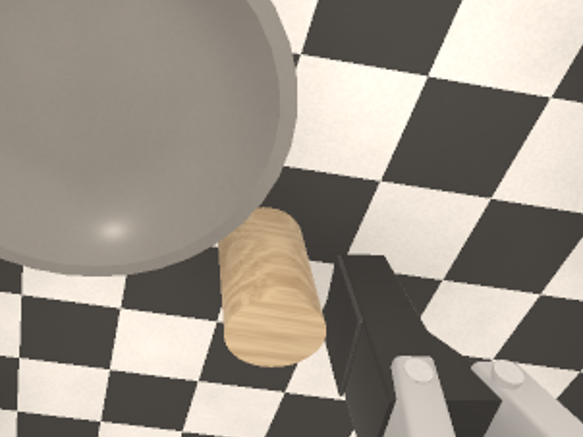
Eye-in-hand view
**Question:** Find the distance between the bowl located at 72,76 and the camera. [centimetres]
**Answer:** 9.2 centimetres

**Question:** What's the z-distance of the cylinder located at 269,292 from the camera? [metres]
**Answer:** 0.105 metres

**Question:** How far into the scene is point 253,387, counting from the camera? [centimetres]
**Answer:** 16.6 centimetres

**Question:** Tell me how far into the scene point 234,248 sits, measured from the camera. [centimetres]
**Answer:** 11.7 centimetres

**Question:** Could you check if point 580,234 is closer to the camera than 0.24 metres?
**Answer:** Yep

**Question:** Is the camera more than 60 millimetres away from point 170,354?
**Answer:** Yep

